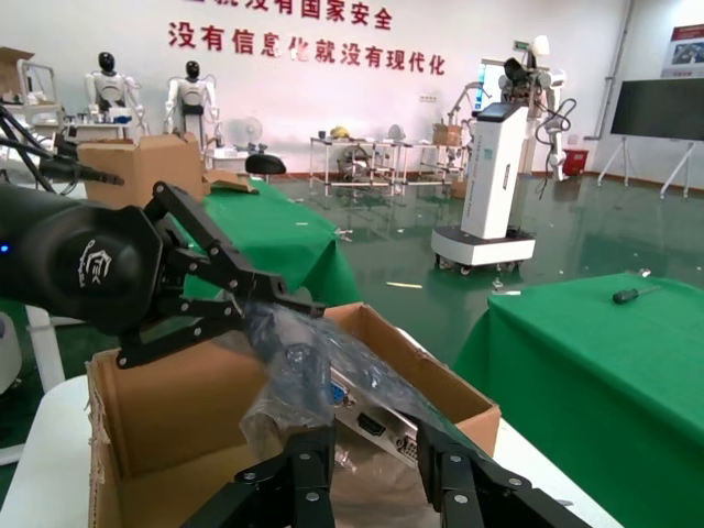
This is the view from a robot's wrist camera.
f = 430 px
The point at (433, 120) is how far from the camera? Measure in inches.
241.0 inches
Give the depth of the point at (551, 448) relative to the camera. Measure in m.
0.866 metres
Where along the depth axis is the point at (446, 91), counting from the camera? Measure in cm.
603.5 centimetres
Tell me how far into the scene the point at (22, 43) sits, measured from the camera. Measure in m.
4.213 metres
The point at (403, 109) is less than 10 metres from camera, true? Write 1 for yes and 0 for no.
1
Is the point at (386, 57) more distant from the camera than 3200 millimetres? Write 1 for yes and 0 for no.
1
